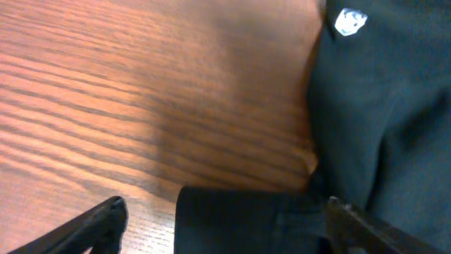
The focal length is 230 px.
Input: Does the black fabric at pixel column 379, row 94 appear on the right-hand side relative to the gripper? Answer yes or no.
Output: yes
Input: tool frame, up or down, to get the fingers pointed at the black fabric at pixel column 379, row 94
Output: It's up in the gripper's frame.
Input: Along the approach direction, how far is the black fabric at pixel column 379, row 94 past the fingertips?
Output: Around 8.7 cm to go.
